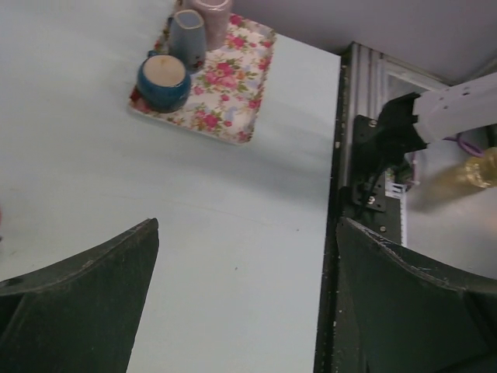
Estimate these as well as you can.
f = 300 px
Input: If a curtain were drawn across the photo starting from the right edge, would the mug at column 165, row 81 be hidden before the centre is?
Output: no
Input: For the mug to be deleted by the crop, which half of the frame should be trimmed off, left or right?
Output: left
